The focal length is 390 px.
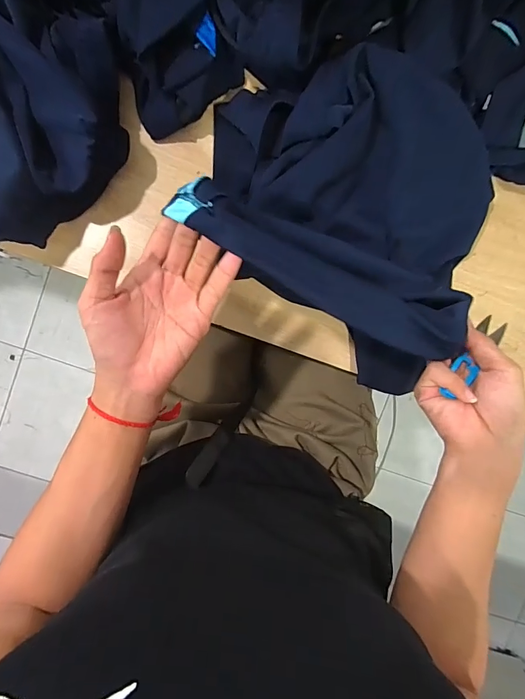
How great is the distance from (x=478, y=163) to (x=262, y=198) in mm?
275

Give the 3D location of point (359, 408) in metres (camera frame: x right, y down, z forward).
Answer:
(0.144, 0.088, 0.577)

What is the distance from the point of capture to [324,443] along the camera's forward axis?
0.532m

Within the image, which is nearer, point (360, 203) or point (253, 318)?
point (360, 203)

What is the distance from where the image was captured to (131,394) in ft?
1.112

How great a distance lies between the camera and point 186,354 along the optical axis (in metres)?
0.337

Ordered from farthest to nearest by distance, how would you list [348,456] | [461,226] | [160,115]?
[348,456]
[461,226]
[160,115]

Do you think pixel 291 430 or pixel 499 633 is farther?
pixel 499 633

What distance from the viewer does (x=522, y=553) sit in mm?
1586

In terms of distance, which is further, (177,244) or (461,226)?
(461,226)

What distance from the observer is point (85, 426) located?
0.350 metres

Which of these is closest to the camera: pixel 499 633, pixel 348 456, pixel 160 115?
pixel 160 115

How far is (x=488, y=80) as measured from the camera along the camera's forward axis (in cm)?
45.1

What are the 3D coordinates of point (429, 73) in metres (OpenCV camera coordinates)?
(0.190, -0.315, 0.441)

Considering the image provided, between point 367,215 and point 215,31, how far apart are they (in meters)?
0.255

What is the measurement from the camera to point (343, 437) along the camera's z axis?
1.793 feet

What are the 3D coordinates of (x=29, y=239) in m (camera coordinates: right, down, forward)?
(-0.270, -0.127, 0.446)

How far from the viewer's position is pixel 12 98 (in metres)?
0.395

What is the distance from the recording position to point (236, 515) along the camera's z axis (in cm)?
36.0

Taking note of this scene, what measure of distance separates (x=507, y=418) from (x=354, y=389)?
0.822 feet

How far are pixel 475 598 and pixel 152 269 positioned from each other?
0.412m

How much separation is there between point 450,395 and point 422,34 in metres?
0.380

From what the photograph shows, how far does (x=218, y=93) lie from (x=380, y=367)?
15.45 inches
